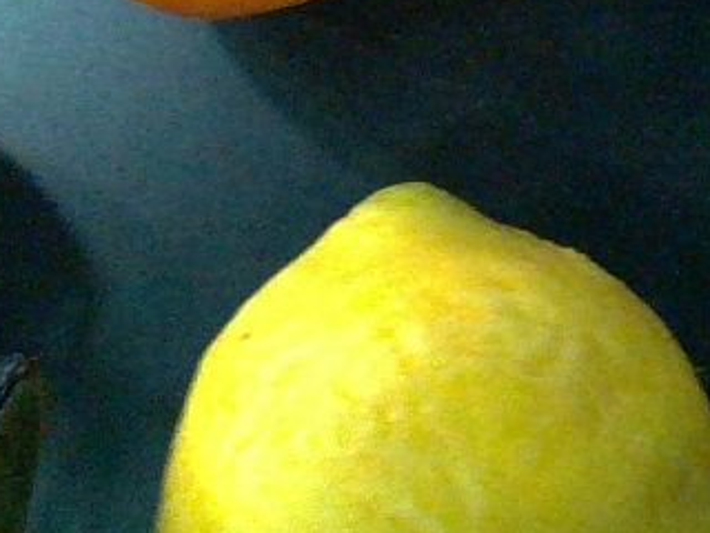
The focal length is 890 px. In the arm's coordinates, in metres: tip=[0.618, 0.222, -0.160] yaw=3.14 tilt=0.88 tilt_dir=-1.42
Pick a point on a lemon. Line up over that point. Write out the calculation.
Lemon: pixel (447, 474)
Spot straight below the gripper: (393, 391)
Offset right in the image ≈ 0.007 m
Offset up in the image ≈ -0.010 m
Image right, in the arm's axes = (cos(yaw), sin(yaw)) = (cos(3.14), sin(3.14)) = (-1.000, 0.002)
Image up, in the arm's axes = (-sin(yaw), cos(yaw)) = (-0.002, -1.000)
Move = offset right · image right + offset up · image up = 0.007 · (-1.000, 0.002) + (-0.010) · (-0.002, -1.000) = (-0.007, 0.010) m
New position = tip + move = (0.618, 0.222) + (-0.007, 0.010) = (0.611, 0.232) m
Distance to move = √((-0.007)² + 0.010²) = 0.012 m
Lined up before the move (within 0.02 m)? 0.012 < 0.02, so yes
